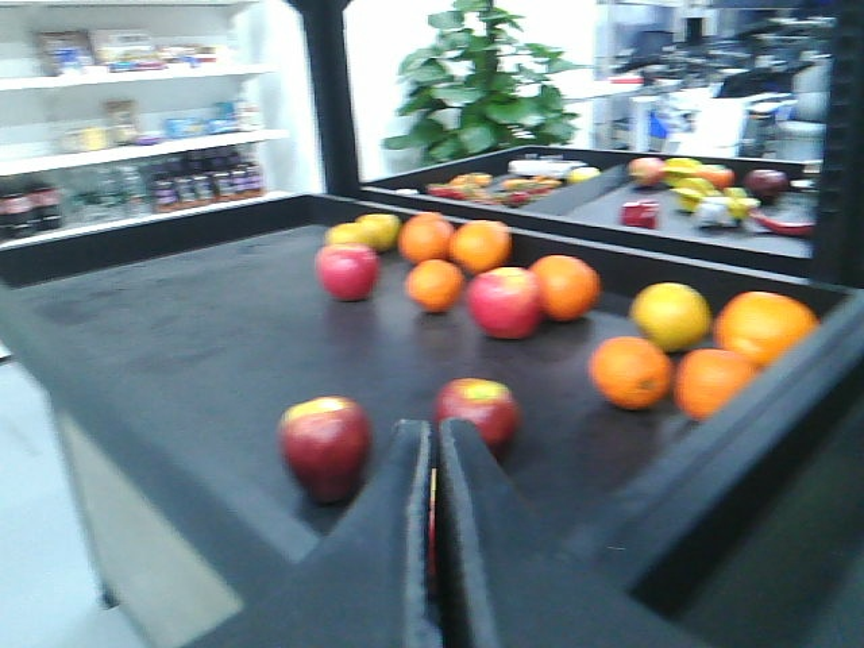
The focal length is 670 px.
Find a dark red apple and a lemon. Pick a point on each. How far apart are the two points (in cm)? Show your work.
Dark red apple: at (505, 307), depth: about 83.8 cm
Lemon: at (670, 311), depth: about 77.9 cm
Offset in the image plane: about 18.4 cm
Depth offset = 83.8 - 77.9 = 5.9 cm
Straight-line distance = sqrt(offset in the image plane^2 + depth offset^2) = sqrt(18.4^2 + 5.9^2) = 19.3 cm
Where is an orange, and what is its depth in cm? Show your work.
Pixel: (569, 280)
Edges: (558, 256), (579, 316)
Size in the image = sqrt((579 - 558)^2 + (316 - 256)^2) = 64 px
Real size: about 8.7 cm
Depth = focal length * real size / size in the image = 670 * 8.7 / 64 = 91.1 cm
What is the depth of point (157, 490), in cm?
57.6
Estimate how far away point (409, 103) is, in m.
3.052
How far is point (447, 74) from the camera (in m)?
2.903
